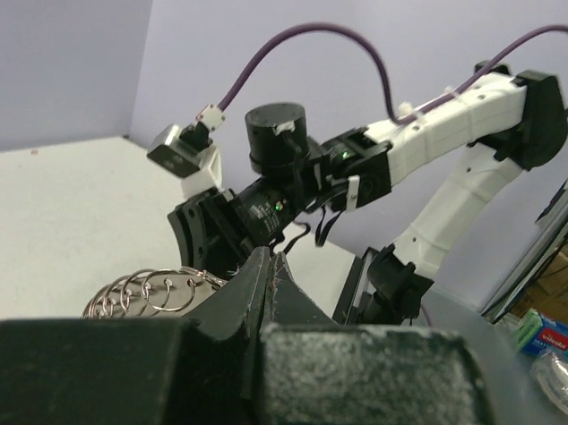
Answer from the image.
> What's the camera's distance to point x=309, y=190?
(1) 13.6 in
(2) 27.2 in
(1) 13.6 in
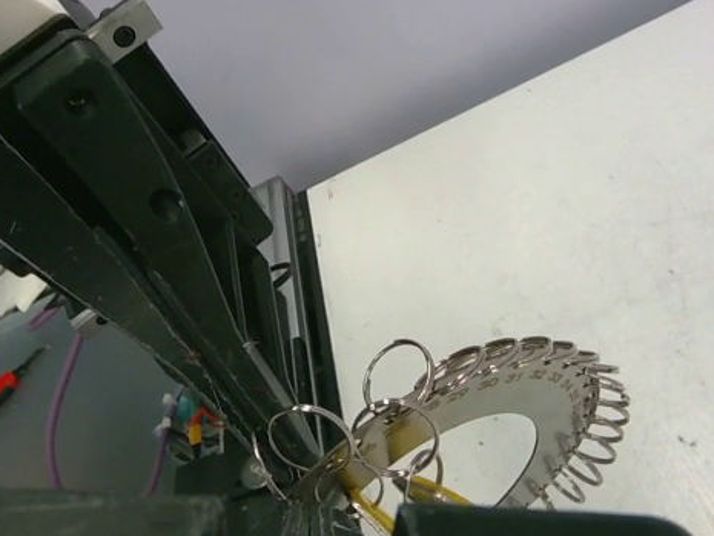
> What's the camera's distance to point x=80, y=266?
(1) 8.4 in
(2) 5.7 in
(2) 5.7 in
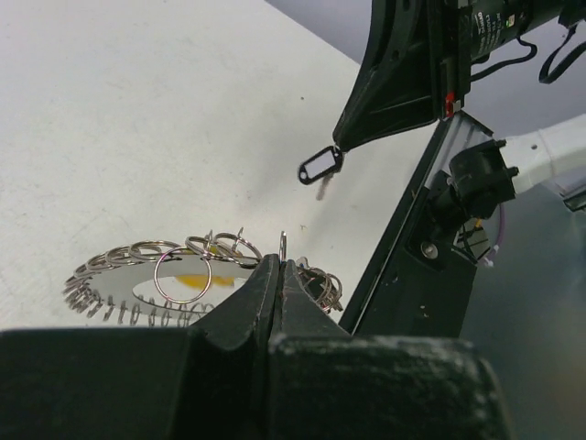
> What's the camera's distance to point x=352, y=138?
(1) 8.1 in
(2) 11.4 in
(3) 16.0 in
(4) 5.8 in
(2) 11.4 in
